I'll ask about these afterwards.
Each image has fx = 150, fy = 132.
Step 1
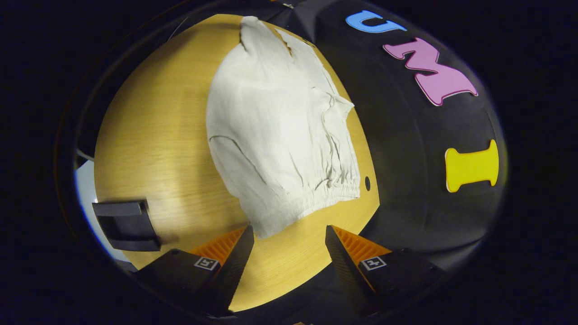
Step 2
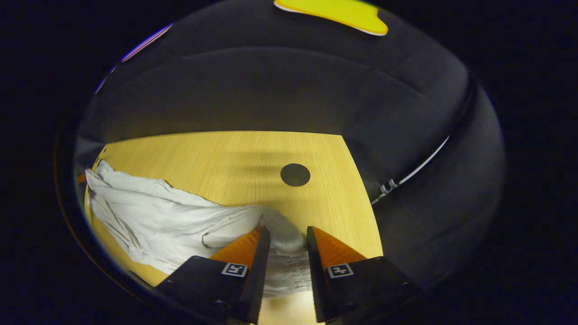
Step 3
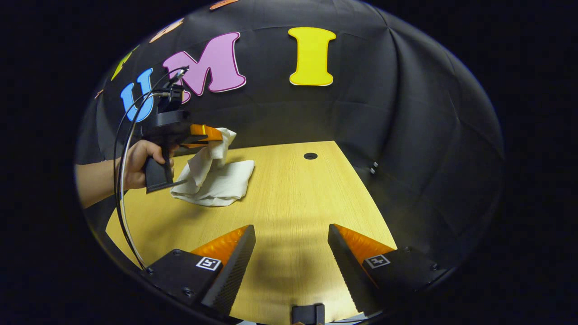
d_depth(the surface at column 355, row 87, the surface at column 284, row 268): 22.4 centimeters
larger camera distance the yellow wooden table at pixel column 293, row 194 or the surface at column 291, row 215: the yellow wooden table at pixel column 293, row 194
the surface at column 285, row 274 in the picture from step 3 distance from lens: 20.3 centimeters
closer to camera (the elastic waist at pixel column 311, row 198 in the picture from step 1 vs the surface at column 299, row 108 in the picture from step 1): the elastic waist at pixel column 311, row 198 in the picture from step 1
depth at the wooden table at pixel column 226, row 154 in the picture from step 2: 29.1 centimeters
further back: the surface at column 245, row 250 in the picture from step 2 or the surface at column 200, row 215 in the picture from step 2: the surface at column 200, row 215 in the picture from step 2
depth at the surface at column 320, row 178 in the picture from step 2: 27.3 centimeters
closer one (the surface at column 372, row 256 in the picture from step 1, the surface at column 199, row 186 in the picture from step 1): the surface at column 372, row 256 in the picture from step 1
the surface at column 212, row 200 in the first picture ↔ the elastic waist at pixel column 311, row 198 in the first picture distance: 14.6 centimeters
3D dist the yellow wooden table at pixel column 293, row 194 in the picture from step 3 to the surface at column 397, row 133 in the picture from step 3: 51.6 centimeters
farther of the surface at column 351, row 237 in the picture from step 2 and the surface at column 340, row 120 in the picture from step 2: the surface at column 340, row 120 in the picture from step 2
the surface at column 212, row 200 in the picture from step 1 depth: 13.7 centimeters
